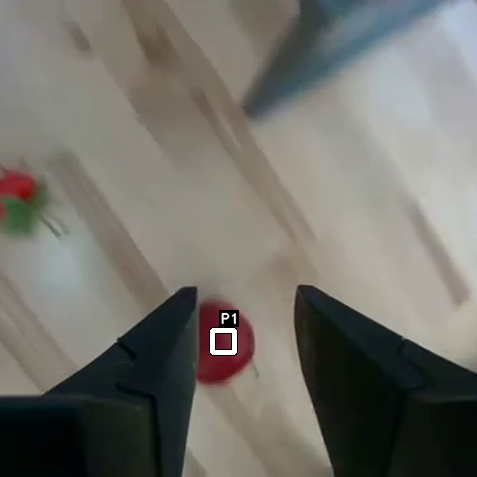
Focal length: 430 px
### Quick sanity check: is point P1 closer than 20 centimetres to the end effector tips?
yes

